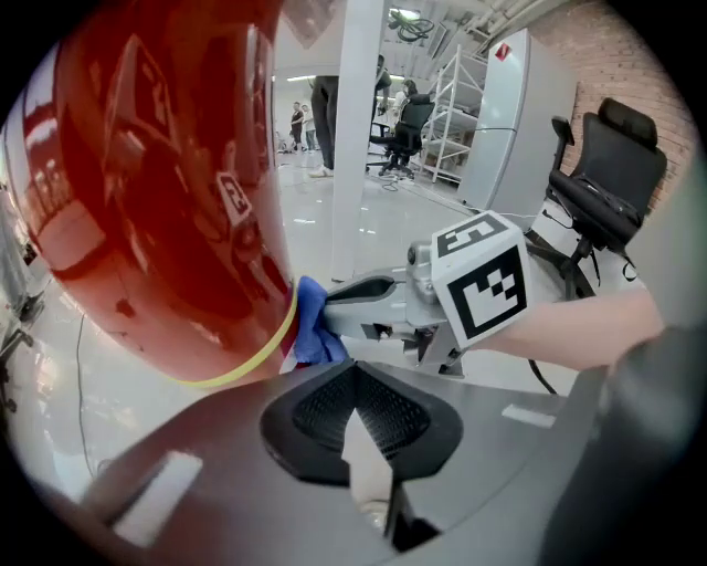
Prompt: Which is more close to camera, point (486, 248) or point (314, 202)?
[a] point (314, 202) [b] point (486, 248)
Response: [b] point (486, 248)

Prompt: Which is more close to camera, point (461, 163) or point (388, 335)?
[a] point (461, 163) [b] point (388, 335)
Response: [b] point (388, 335)

Prompt: Which is more close to camera, point (425, 369) or point (307, 188)?
[a] point (307, 188) [b] point (425, 369)
Response: [b] point (425, 369)

Prompt: So how far away from us is point (453, 336) in this picture?
[a] 0.105 metres [b] 0.072 metres
Response: [a] 0.105 metres

Prompt: what's the real distance point (314, 202) to point (307, 188)
[a] 0.820 metres [b] 0.524 metres [c] 0.335 metres [d] 0.214 metres
Response: [c] 0.335 metres

